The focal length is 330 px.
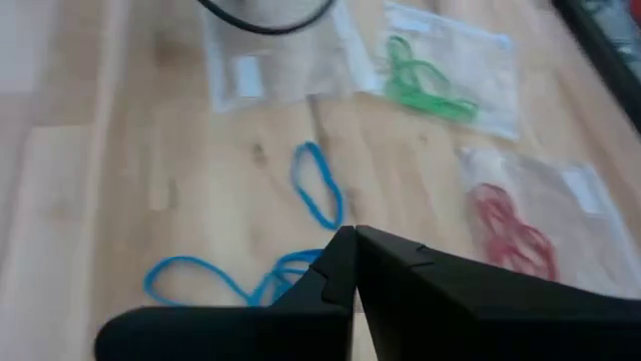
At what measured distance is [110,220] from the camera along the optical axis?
0.758 feet

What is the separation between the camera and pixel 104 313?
0.675ft

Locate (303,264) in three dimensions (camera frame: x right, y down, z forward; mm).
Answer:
(-14, 60, 238)

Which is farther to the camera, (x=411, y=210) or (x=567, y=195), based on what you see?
(x=567, y=195)

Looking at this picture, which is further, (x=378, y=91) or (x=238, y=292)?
(x=378, y=91)

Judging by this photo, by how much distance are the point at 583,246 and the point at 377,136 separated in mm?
205

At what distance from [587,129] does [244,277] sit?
38.0 centimetres

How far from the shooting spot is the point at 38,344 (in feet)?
0.635

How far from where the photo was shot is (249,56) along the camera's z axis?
314 mm

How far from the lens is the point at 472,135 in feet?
1.036

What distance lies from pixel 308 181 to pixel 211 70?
0.142 m

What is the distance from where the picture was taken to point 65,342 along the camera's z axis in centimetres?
19.6

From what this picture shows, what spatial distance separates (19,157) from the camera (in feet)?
0.786

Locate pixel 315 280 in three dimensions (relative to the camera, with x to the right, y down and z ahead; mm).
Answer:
(-1, 19, 63)

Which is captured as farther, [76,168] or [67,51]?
[67,51]

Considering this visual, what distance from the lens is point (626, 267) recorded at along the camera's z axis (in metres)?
0.281

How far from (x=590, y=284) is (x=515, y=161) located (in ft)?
0.391
